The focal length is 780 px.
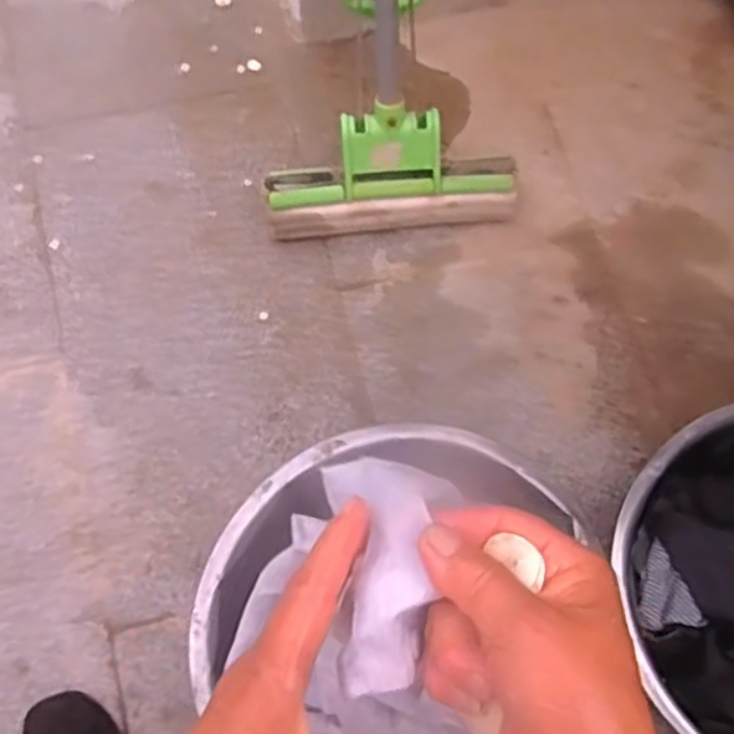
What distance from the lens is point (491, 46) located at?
1004 millimetres

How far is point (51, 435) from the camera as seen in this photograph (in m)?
0.81

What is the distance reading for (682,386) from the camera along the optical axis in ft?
2.71

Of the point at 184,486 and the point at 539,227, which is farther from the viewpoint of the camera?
the point at 539,227

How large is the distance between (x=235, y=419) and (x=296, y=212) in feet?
0.76

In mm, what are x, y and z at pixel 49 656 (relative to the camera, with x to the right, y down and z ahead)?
(-301, 276, 722)

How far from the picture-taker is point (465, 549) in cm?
28.3

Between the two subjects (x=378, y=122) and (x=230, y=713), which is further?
(x=378, y=122)

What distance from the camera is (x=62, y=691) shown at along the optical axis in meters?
0.70

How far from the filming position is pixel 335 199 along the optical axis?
34.11 inches

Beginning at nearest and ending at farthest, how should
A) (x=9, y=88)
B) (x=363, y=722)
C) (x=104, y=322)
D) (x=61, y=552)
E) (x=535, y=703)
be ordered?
(x=535, y=703) → (x=363, y=722) → (x=61, y=552) → (x=104, y=322) → (x=9, y=88)

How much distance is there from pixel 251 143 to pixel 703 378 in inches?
22.75

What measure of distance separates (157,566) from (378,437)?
259mm

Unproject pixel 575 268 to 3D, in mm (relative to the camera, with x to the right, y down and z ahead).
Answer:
(237, -106, 896)

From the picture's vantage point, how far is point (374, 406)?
32.83 inches

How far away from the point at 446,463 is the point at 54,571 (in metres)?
0.40

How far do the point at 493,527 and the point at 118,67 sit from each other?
902 millimetres

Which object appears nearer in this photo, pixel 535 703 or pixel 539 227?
pixel 535 703

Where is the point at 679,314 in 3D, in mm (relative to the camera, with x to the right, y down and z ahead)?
(348, -54, 866)

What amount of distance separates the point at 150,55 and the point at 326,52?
21.2 centimetres

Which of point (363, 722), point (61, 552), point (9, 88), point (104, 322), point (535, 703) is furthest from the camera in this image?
point (9, 88)

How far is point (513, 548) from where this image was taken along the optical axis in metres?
0.29

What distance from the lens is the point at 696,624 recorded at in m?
0.60
